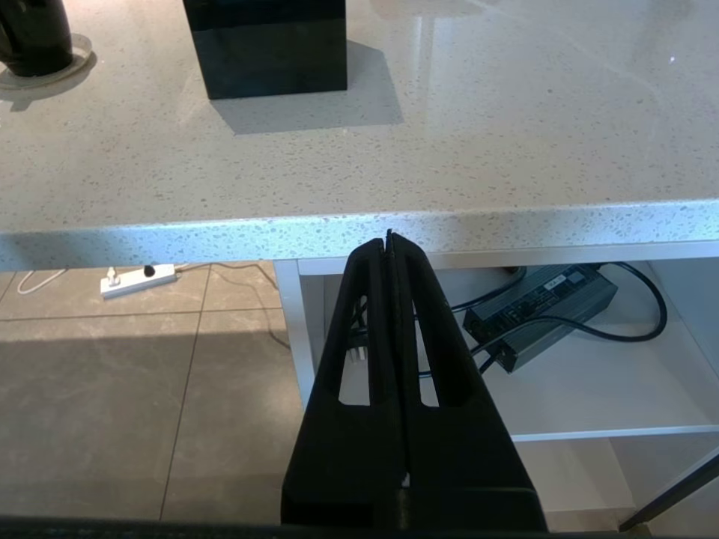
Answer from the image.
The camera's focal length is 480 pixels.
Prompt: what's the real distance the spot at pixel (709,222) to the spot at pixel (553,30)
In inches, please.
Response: Best guess: 11.1 inches.

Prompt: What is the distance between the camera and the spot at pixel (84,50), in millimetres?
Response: The camera is 505 millimetres from the spot at pixel (84,50).

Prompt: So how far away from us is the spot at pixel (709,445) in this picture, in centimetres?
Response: Estimated at 71.1 centimetres.

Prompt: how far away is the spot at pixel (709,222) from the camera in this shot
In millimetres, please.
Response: Approximately 349 millimetres.

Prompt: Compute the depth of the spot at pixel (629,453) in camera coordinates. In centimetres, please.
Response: 94.7 centimetres, roughly.

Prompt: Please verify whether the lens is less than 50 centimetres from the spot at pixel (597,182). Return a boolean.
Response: true

